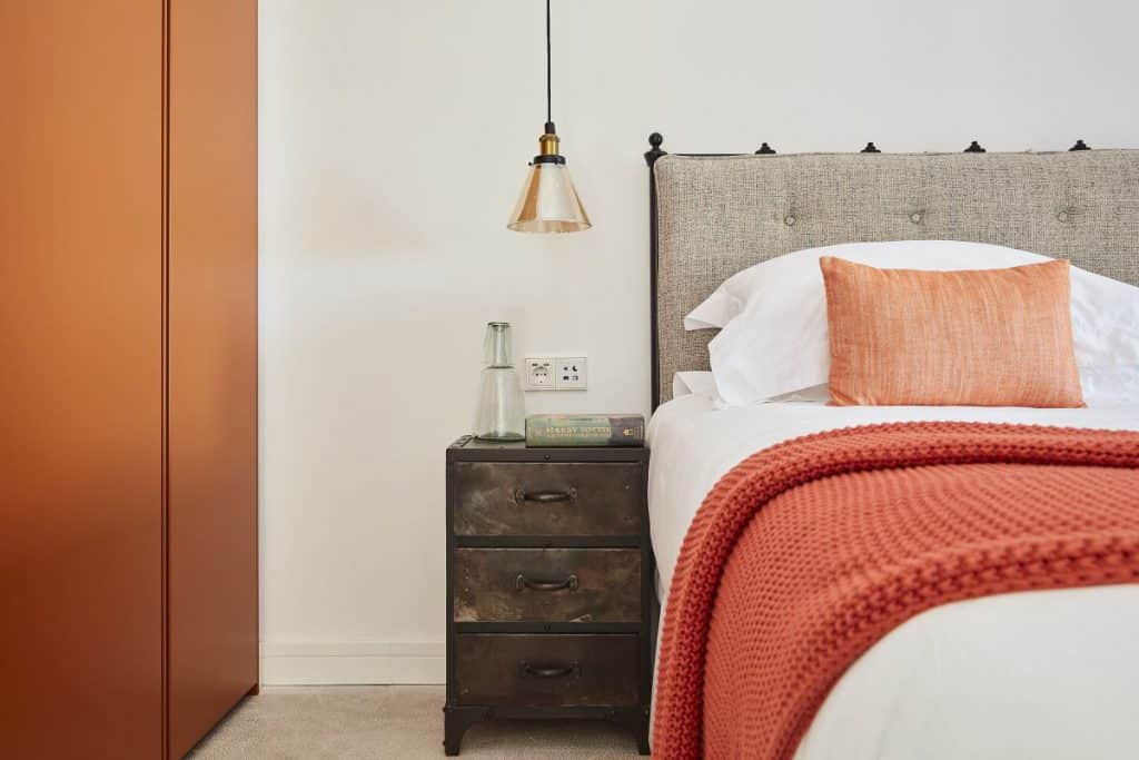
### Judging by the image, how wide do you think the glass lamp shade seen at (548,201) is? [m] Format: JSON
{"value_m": 0.152}

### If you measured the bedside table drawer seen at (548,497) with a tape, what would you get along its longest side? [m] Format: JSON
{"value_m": 0.377}

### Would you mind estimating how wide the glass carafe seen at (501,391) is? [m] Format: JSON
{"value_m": 0.093}

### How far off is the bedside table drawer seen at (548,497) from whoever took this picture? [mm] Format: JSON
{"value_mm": 2111}

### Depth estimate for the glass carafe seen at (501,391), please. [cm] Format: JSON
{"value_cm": 226.1}

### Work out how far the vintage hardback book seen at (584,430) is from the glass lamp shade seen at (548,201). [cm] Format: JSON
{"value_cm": 51.5}

